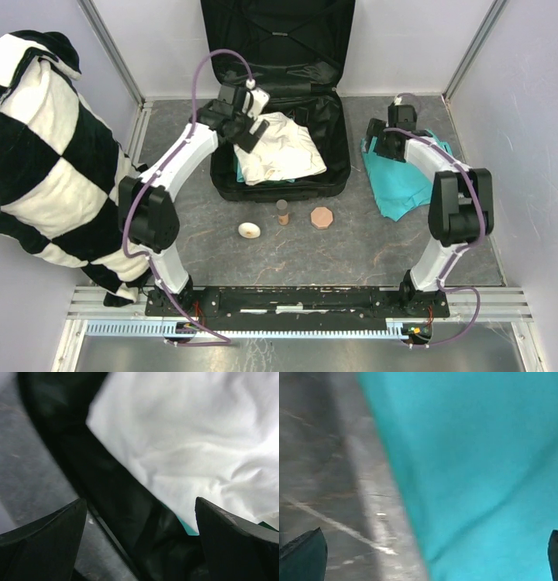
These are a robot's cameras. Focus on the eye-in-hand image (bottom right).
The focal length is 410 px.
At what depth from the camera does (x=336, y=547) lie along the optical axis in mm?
231

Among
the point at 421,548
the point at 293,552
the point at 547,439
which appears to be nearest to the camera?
the point at 293,552

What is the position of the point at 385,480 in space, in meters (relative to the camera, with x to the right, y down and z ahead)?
(-0.017, 0.002, 0.219)

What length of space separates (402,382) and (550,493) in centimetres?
9.1

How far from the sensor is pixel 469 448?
205 millimetres

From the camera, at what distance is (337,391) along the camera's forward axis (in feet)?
0.707

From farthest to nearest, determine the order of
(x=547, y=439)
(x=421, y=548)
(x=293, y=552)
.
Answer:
(x=421, y=548) > (x=547, y=439) > (x=293, y=552)

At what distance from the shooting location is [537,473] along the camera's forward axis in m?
0.200

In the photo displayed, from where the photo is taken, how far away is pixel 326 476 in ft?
0.740

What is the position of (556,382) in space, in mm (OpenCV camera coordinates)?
(65, -44, 191)

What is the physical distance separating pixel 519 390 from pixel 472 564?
92 millimetres

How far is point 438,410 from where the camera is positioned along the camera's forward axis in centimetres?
20.6

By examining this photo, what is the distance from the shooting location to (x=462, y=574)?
0.219 metres

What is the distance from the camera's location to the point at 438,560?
22.0 centimetres

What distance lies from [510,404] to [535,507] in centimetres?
5.2

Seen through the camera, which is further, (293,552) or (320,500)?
(320,500)

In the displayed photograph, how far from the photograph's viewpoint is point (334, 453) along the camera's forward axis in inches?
8.75

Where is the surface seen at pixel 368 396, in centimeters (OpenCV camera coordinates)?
(-2.5, -4.0, 21.2)

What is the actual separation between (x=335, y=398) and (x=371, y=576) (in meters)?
0.099

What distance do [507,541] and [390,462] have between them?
7.3 centimetres

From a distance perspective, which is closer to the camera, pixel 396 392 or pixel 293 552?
pixel 293 552

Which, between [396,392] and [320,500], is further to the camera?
[320,500]

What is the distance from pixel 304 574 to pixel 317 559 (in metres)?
0.015
